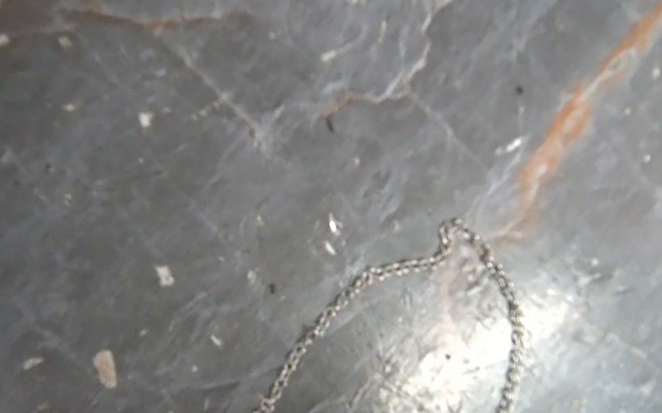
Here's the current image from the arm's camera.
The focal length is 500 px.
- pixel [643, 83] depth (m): 0.100
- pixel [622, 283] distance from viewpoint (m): 0.099
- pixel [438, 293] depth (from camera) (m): 0.093
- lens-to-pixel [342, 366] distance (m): 0.090
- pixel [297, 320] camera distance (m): 0.090
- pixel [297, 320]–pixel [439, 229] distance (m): 0.031
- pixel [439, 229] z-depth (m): 0.094
